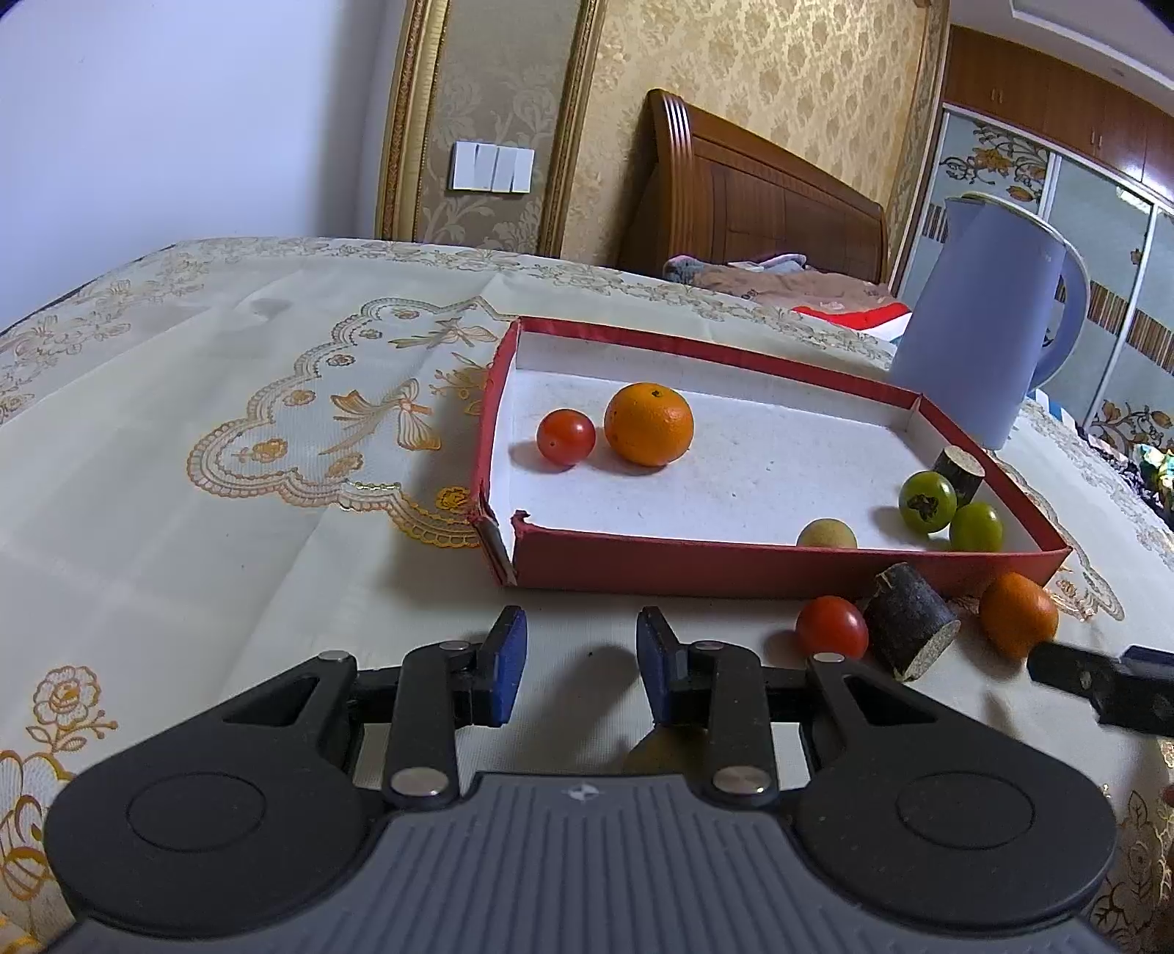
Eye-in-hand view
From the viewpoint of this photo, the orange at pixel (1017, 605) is 18 cm away.
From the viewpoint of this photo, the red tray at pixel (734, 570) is 18 cm away.
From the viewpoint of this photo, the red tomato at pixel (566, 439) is 24 cm away.
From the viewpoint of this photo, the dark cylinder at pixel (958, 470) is 27 cm away.
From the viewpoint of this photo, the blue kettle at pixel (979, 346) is 39 cm away.
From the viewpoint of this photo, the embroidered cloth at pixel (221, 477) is 20 cm away.
